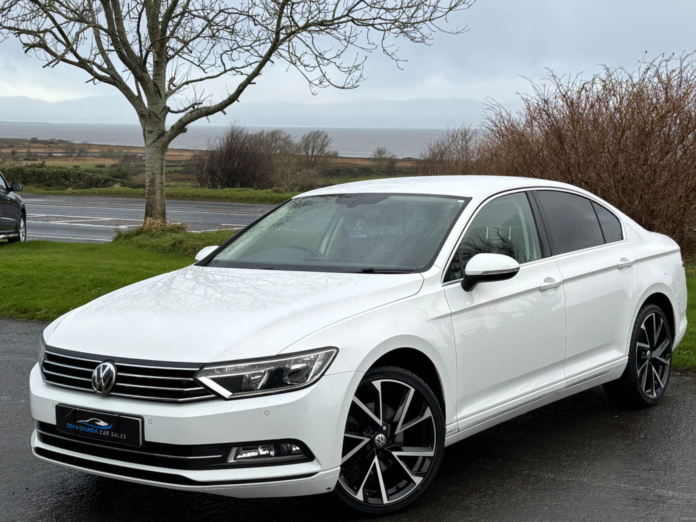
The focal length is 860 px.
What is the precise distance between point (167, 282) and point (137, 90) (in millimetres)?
13279

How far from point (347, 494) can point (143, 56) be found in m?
14.0

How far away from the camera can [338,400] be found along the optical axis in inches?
151

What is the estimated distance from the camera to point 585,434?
554 centimetres

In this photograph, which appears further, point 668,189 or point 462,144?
point 462,144

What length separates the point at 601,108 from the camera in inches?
514

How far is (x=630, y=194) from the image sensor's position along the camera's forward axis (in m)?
13.1

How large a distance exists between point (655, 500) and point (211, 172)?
3753 centimetres

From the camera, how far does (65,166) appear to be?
50427mm

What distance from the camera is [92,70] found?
16416mm

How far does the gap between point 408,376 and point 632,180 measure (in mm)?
9811

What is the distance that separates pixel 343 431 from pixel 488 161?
12.2m

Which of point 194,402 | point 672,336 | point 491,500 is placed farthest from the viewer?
point 672,336

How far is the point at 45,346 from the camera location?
14.1 ft

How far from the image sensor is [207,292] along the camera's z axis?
4593 mm

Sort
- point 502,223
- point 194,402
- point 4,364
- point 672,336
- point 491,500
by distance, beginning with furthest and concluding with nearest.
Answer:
1. point 4,364
2. point 672,336
3. point 502,223
4. point 491,500
5. point 194,402

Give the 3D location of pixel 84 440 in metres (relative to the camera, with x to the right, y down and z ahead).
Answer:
(-1.21, 0.83, 3.96)

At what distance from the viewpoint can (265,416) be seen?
3.69 m

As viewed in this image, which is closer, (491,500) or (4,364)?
(491,500)

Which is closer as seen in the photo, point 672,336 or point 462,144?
point 672,336

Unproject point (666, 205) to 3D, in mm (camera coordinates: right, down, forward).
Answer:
(4828, -840, 12965)

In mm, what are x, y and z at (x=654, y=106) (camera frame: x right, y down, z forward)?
(4509, -2279, 12586)

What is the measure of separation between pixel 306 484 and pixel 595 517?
4.72 ft
